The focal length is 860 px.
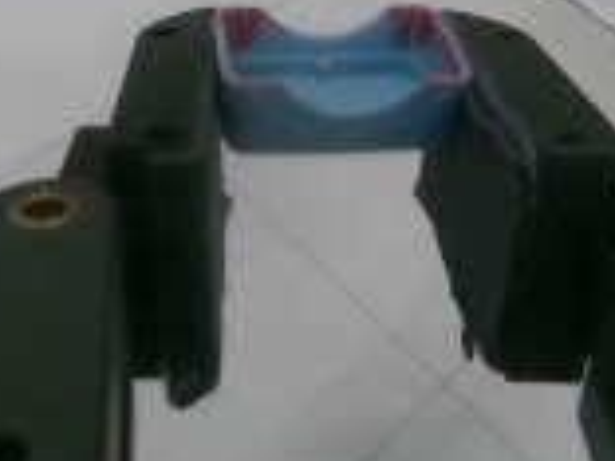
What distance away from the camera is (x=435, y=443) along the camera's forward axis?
14.7 centimetres

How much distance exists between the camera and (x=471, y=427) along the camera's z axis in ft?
0.489

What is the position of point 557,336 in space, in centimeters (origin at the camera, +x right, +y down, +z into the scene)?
(2.6, 1.1, 9.2)

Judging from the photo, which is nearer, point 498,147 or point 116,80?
point 498,147

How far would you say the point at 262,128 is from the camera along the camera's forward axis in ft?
0.333

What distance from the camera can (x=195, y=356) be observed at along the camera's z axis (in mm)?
87

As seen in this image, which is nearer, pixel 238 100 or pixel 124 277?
pixel 124 277

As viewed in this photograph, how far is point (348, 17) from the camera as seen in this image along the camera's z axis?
0.202 metres

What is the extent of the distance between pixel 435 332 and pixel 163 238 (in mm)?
86

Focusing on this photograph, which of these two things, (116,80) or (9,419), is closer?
(9,419)

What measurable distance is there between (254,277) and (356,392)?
0.095 ft

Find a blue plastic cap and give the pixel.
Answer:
(341, 84)

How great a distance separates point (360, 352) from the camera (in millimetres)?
156

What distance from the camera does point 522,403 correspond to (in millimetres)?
152

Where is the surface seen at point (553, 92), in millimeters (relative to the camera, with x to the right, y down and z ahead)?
(27, -15, 95)

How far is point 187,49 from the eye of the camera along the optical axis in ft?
0.335

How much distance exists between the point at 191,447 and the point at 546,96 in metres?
0.085
